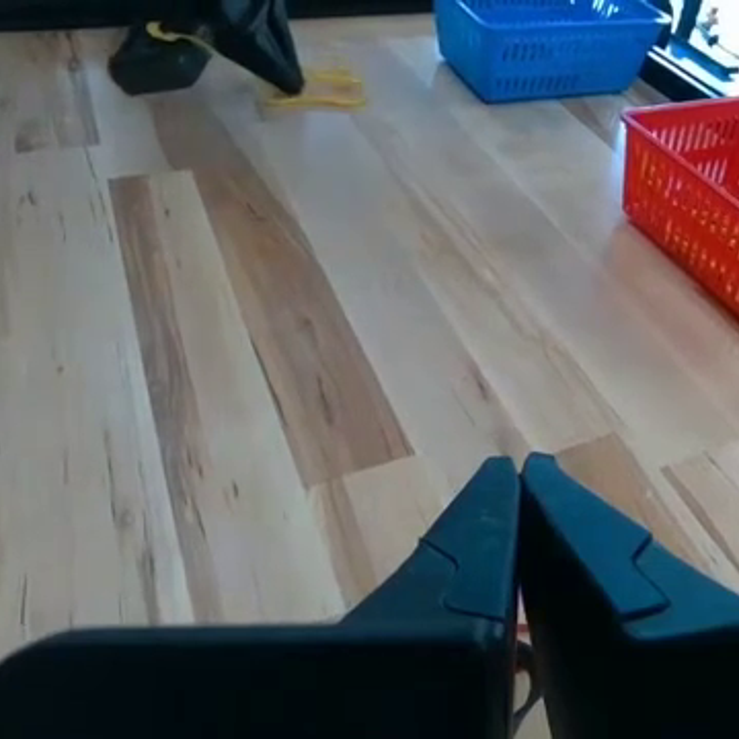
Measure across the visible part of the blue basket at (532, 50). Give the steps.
True size ≈ 15.5 cm
Edges: (440, 51), (647, 51)
Apparent size = 647 - 440 = 207 px
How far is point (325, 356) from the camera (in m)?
0.287
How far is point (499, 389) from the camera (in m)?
0.286
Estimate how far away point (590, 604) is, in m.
0.065
